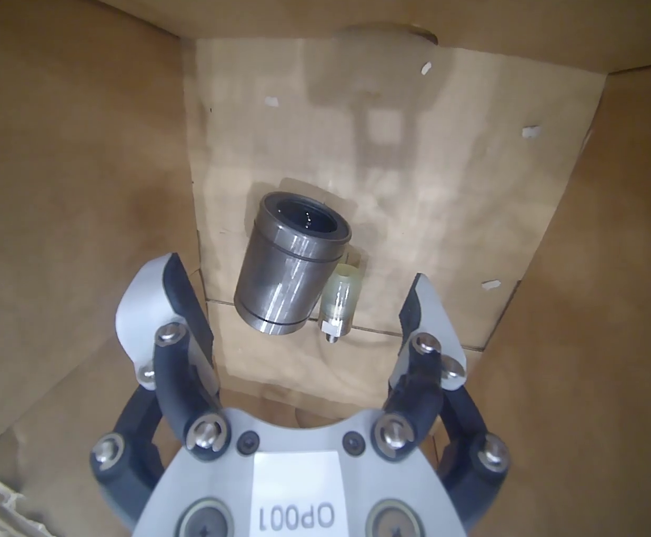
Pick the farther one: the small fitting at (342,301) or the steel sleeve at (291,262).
small fitting
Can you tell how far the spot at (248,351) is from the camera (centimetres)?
23.0
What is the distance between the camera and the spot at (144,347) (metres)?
0.080
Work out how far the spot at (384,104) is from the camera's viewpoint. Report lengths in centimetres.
13.0
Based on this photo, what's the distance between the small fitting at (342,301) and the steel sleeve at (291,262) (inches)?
2.4
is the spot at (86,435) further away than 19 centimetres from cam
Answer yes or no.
no
